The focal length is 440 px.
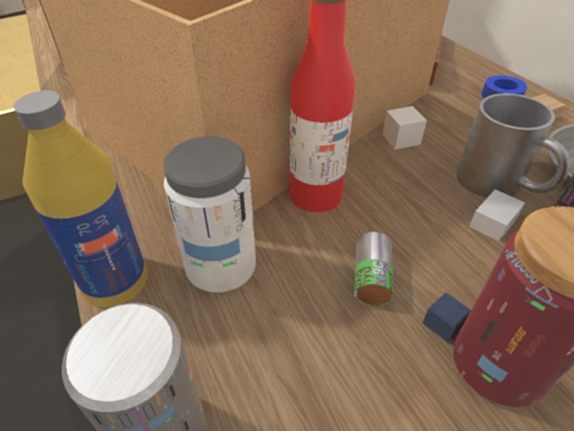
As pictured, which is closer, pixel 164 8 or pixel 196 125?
pixel 196 125

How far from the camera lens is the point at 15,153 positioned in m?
1.437

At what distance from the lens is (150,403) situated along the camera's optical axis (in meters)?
0.226

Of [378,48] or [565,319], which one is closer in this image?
[565,319]

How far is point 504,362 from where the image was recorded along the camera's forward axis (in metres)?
0.309

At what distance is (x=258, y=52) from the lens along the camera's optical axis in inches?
14.88

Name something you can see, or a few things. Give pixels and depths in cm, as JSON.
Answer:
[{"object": "jar", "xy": [544, 304], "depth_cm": 26.2}, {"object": "bottle", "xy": [80, 203], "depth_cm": 31.4}, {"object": "block", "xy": [496, 215], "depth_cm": 45.8}, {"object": "can", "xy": [132, 372], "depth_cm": 22.9}]

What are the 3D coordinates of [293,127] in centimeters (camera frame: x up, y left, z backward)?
(8.6, -0.6, -43.3)

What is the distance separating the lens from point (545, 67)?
79.3 centimetres

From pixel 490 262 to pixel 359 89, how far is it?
0.238 metres

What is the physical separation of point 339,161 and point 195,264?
17.9 cm

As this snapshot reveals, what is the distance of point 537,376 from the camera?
305 mm

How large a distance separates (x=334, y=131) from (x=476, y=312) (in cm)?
19.7

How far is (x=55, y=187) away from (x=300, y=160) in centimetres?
23.4

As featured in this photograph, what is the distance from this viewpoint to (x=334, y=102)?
39.8 cm

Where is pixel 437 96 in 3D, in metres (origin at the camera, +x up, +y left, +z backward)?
(0.174, -0.218, -0.666)

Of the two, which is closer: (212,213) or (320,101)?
(212,213)

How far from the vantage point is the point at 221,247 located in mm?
365
